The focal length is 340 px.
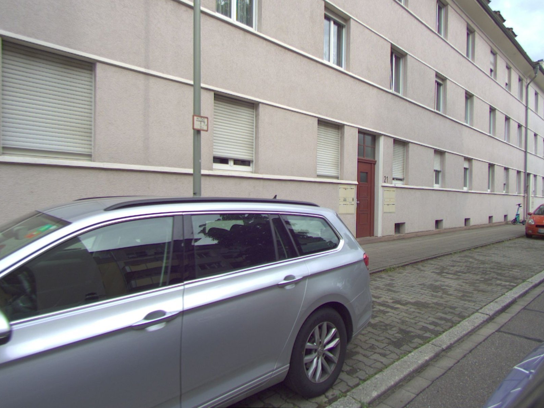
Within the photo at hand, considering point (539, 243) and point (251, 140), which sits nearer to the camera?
point (251, 140)

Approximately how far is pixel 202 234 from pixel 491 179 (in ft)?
68.4

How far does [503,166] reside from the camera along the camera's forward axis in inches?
802

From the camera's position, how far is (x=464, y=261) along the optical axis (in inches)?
329

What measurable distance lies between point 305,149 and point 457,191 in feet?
33.7

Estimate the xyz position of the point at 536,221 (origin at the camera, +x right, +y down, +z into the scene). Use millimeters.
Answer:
(11015, 685, 14761)

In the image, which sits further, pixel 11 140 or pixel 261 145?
pixel 261 145

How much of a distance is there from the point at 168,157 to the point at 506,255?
9.23 meters

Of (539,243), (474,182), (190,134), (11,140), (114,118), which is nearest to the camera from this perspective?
(11,140)

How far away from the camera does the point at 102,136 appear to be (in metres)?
5.20

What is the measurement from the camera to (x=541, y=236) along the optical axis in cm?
1509

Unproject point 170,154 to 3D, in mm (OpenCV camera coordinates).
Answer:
(-1831, -860, 6001)

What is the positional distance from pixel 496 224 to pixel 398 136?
11686mm

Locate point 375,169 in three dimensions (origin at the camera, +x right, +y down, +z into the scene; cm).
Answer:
(334, -108, 1116)

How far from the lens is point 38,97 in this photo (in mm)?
4719

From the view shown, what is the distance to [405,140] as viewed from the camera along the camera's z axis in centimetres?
1235

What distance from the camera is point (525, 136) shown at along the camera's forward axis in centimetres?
2373

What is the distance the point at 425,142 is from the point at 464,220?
531 cm

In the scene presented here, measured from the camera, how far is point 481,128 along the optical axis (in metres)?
17.5

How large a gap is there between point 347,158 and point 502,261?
4.50 metres

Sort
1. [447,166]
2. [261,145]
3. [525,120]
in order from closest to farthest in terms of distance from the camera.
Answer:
[261,145] → [447,166] → [525,120]

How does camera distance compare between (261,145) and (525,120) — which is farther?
(525,120)

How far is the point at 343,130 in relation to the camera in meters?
9.63
